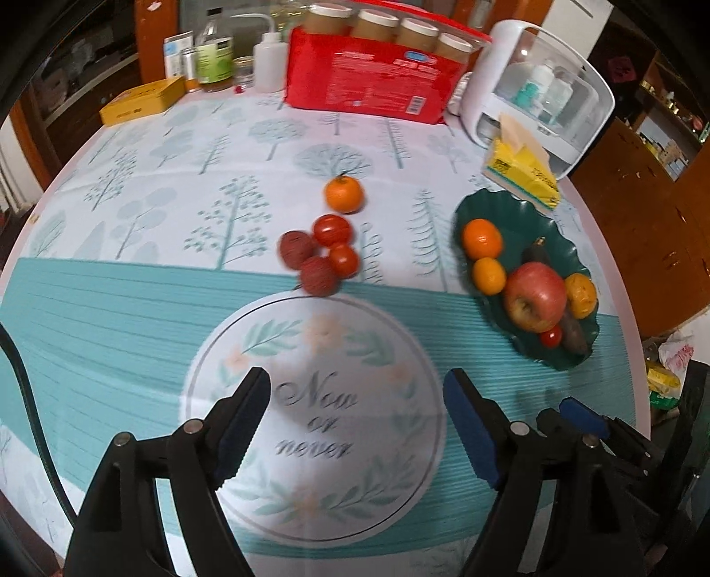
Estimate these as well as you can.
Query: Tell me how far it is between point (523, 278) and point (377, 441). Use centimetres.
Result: 18.3
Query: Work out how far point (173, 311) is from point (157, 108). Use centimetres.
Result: 45.1
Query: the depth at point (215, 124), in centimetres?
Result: 31.7
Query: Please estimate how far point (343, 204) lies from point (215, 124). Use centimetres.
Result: 28.0
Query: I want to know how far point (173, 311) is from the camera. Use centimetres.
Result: 19.2
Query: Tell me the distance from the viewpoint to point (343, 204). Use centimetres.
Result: 24.9
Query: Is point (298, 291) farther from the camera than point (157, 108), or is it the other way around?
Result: point (157, 108)
